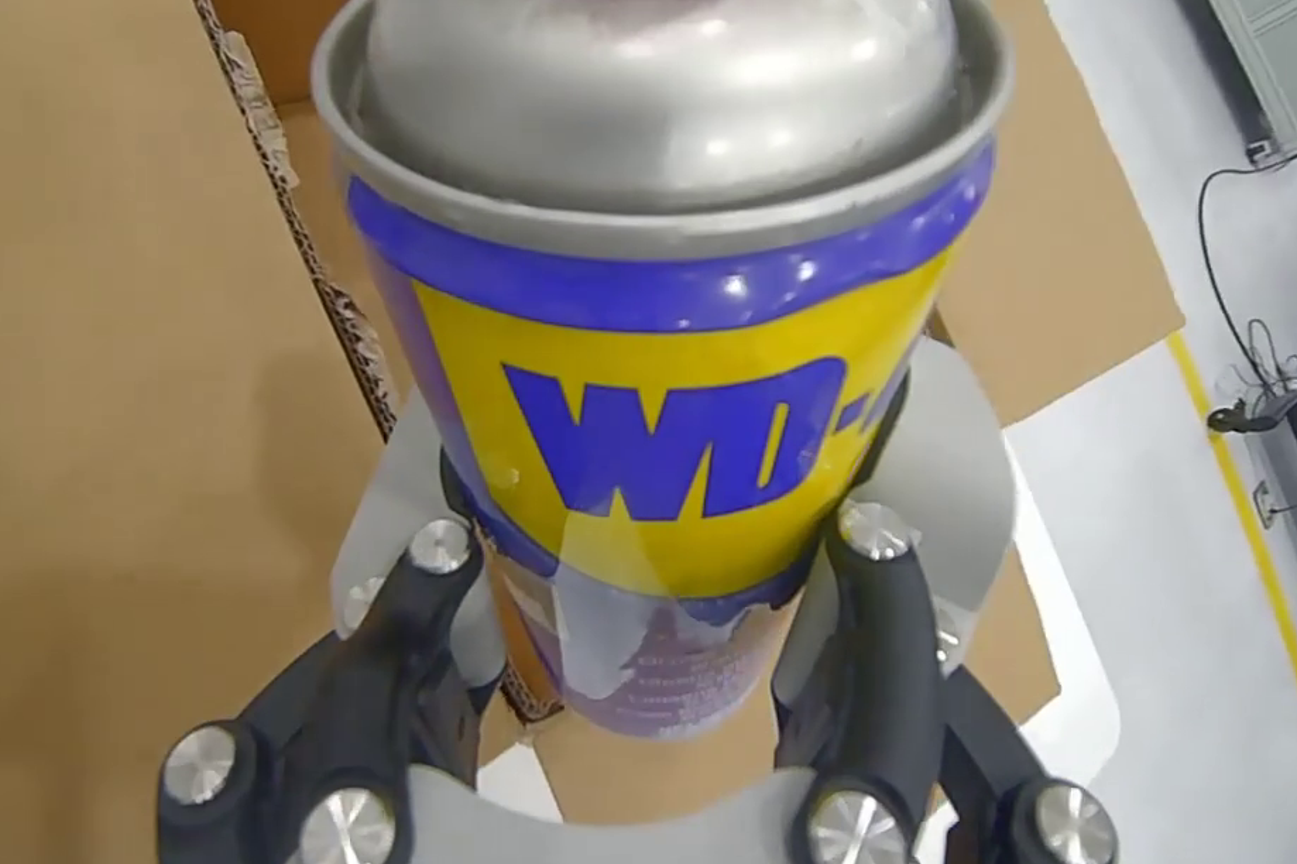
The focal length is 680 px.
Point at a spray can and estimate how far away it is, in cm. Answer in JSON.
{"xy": [658, 199], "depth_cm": 5.3}
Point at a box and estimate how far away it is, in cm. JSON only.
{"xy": [81, 359], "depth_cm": 16.1}
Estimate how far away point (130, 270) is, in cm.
17.1
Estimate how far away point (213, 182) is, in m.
0.19
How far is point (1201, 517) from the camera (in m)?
1.78
